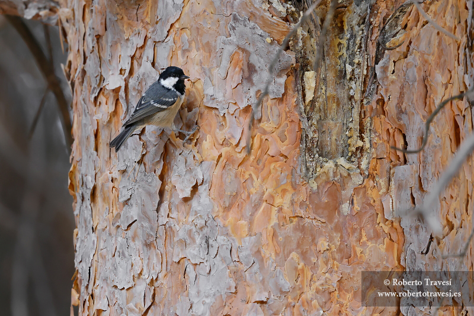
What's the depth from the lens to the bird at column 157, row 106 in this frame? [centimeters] It's about 55.1cm away.
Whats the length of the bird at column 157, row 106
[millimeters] Best guess, 105mm.
